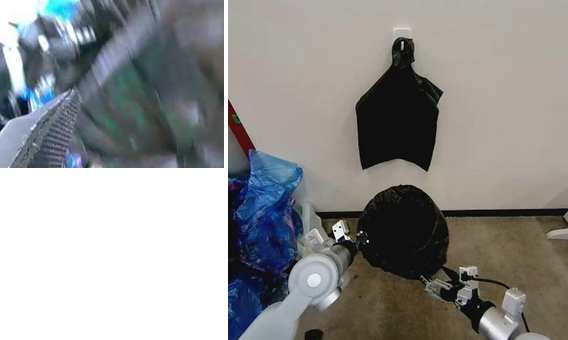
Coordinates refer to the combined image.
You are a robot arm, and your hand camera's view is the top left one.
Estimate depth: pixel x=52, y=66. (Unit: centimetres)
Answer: Roughly 28.9 centimetres
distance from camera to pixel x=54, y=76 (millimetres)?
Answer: Roughly 294 millimetres
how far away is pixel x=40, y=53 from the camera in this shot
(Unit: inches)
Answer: Roughly 11.1 inches
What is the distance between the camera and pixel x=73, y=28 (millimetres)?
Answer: Roughly 307 millimetres
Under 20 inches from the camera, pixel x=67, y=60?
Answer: Yep
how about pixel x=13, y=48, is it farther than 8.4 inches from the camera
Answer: Yep
